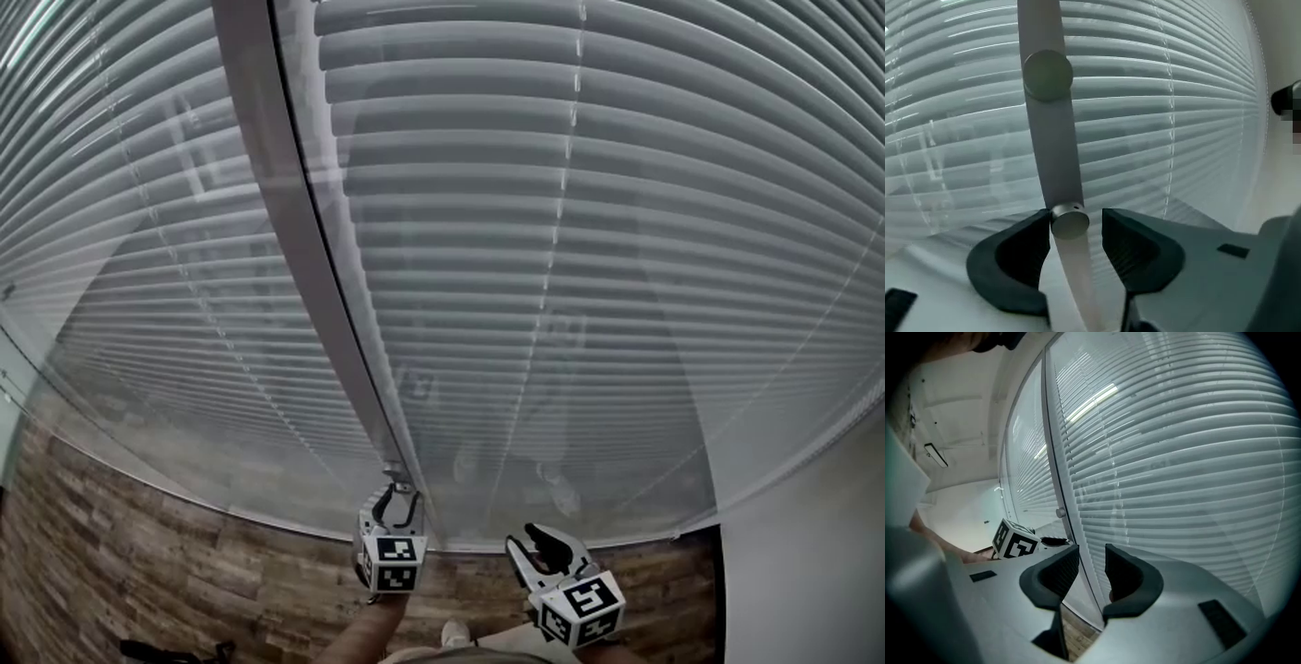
I need to know which is nearer the camera, the small round metal knob near x=1072, y=224 or the larger knob near x=1048, y=74.
=> The larger knob
I need to know which is nearer the camera, the spot at pixel x=1143, y=142 or the bar near x=1042, y=17.
=> The bar near x=1042, y=17
I need to know which is nearer the camera, the spot at pixel x=1046, y=187 or the spot at pixel x=1036, y=97.
=> The spot at pixel x=1036, y=97
I need to know which is nearer the camera, the spot at pixel x=1083, y=229 or the spot at pixel x=1043, y=123.
=> The spot at pixel x=1043, y=123
Let me know the depth of the spot at pixel x=1057, y=148. Use millimeters. A rough figure will do.
=> About 95 millimeters
Tell me the distance between the camera and the spot at pixel x=986, y=29. Use millimeters. A rough figure will do.
=> About 66 millimeters
How far apart are the larger knob near x=1048, y=74 and the bar near x=1042, y=17 in real space, point to point (millimeters)? A rough figure will do.
=> About 75 millimeters
